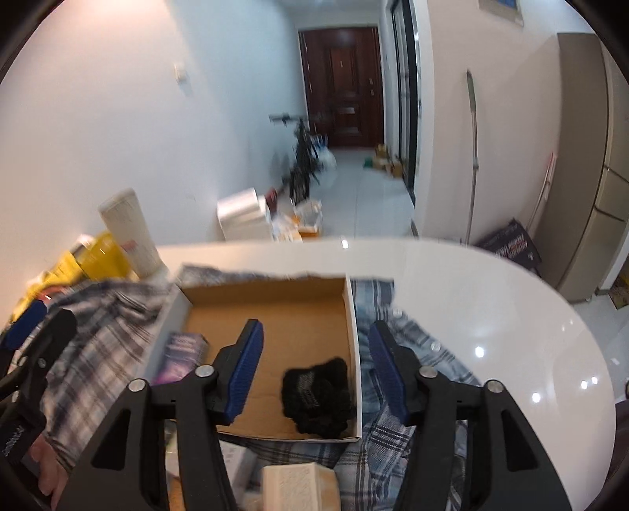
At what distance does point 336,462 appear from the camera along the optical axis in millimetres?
160

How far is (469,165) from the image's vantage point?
1.064 metres

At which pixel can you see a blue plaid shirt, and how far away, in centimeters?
[397, 432], 16.1 centimeters

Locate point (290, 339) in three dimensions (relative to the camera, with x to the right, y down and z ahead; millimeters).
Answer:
(-26, 88, 268)

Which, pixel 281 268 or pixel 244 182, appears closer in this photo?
pixel 281 268

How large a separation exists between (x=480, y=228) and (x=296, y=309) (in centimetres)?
149.0

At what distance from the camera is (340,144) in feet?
11.783

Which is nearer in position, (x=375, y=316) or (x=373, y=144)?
(x=375, y=316)

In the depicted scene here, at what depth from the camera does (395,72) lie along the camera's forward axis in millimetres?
2085

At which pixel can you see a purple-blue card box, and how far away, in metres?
(179, 355), 0.240 metres

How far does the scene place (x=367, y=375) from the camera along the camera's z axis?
228 mm

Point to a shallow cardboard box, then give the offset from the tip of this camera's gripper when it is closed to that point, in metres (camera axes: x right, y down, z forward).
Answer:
(271,318), offset (-0.054, 0.033, 0.164)

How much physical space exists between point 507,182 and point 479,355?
4.594ft

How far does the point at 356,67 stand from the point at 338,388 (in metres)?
4.025

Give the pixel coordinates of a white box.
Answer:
[298,485]

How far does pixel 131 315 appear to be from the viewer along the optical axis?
302mm

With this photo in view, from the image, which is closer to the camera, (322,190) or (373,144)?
(322,190)

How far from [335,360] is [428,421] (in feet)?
0.531

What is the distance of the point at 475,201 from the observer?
117.7 centimetres

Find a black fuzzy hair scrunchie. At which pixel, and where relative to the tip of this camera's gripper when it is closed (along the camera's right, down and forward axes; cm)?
(318, 397), offset (0.3, 7.5, 4.9)

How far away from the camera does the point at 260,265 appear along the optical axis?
40.1cm

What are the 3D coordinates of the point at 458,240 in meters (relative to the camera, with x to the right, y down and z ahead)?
(0.945, -0.145, 1.369)
